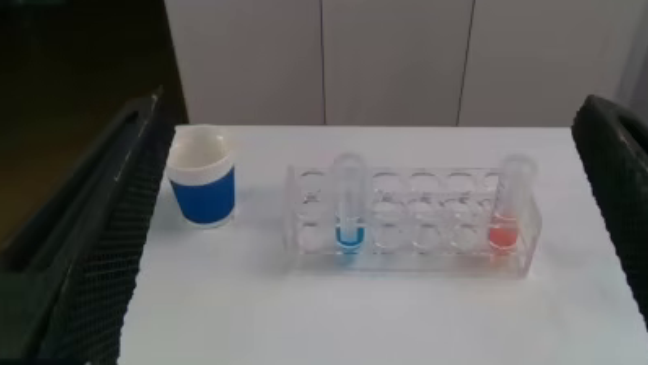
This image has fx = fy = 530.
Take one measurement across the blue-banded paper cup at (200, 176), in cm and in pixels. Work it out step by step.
True span ≈ 10.5 cm
Endpoints: (200, 126), (200, 225)
Apparent span = 225 - 126 = 99 px
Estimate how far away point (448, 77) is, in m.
1.443
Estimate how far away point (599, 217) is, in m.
0.559
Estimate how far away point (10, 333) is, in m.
0.065
